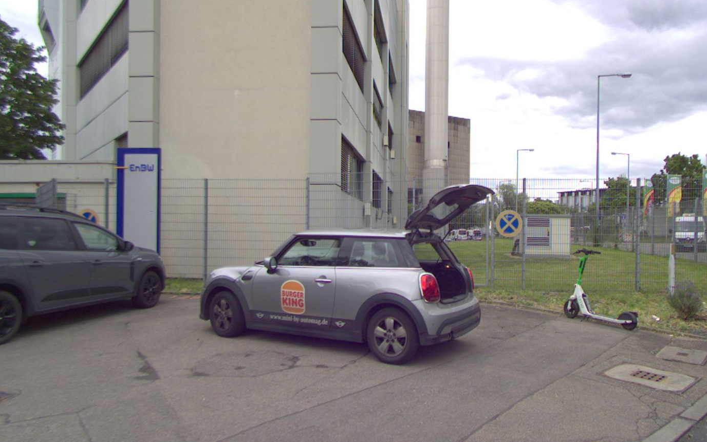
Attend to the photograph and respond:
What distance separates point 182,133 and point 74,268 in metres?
7.68

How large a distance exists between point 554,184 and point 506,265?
7.12 metres

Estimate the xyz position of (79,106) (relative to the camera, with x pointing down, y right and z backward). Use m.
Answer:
(-4.55, -11.28, -22.00)

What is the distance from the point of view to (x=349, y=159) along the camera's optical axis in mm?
17651

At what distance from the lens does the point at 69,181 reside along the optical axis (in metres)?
17.3

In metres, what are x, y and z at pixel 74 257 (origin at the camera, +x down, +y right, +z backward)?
(0.50, -3.92, -7.46)

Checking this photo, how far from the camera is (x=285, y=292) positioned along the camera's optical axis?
6.22m

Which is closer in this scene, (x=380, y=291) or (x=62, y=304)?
(x=380, y=291)

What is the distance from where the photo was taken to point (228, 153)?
14246mm

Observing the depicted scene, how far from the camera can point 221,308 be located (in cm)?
682

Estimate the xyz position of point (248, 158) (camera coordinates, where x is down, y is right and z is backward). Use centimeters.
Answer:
(-165, -282, -1418)

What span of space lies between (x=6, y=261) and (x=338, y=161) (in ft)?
28.1

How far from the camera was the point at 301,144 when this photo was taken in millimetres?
13944

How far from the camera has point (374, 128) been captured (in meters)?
23.5

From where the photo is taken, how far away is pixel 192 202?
14380mm

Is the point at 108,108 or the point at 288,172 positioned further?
the point at 108,108

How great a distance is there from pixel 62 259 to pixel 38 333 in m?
0.97

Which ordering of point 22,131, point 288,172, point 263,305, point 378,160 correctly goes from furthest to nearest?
1. point 22,131
2. point 378,160
3. point 288,172
4. point 263,305

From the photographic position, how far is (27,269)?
6687 millimetres

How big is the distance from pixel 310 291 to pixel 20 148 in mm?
28954

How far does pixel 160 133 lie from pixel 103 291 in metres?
7.56

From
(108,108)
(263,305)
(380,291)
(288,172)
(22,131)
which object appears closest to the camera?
(380,291)

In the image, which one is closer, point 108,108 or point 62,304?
point 62,304
